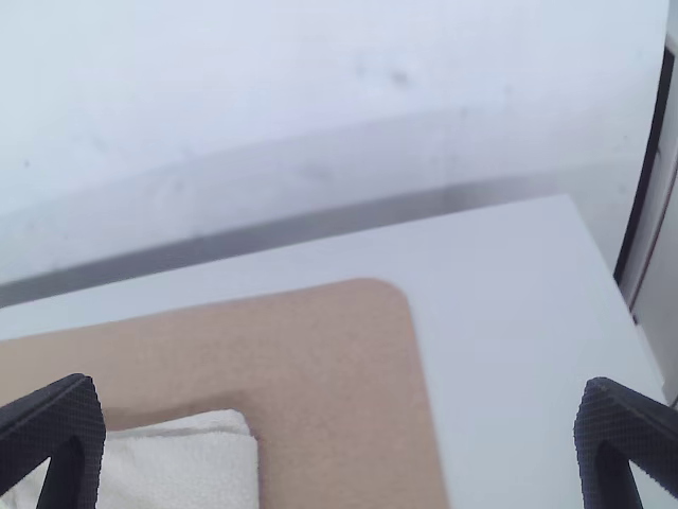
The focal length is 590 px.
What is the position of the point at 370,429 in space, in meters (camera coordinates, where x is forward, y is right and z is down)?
(0.399, 0.017, 0.114)

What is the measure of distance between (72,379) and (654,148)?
3.166ft

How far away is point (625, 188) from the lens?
2.570 ft

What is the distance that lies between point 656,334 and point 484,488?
2.637ft

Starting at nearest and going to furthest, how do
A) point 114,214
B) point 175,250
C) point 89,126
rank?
point 89,126, point 114,214, point 175,250

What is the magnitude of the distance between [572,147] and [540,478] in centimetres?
48.4

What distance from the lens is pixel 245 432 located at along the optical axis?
404mm

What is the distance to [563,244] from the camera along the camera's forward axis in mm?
475

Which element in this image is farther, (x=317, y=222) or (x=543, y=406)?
(x=317, y=222)

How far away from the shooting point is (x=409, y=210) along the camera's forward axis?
0.724 meters

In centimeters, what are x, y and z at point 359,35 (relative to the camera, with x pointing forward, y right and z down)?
(52.6, 1.2, -22.5)

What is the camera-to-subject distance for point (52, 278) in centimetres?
69.2

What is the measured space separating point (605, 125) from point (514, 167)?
14.3cm

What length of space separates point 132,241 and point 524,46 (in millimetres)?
511

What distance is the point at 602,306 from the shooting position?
1.410 ft

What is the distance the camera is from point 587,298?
0.437m

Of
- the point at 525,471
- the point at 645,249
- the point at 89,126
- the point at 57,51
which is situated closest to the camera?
the point at 525,471

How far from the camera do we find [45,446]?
0.075 m

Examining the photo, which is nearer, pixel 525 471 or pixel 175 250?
pixel 525 471

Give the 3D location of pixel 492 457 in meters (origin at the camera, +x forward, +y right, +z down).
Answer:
(0.371, 0.099, 0.130)

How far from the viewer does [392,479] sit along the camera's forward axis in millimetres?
372

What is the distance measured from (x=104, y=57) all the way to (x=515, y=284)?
0.431 metres

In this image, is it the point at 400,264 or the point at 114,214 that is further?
the point at 114,214
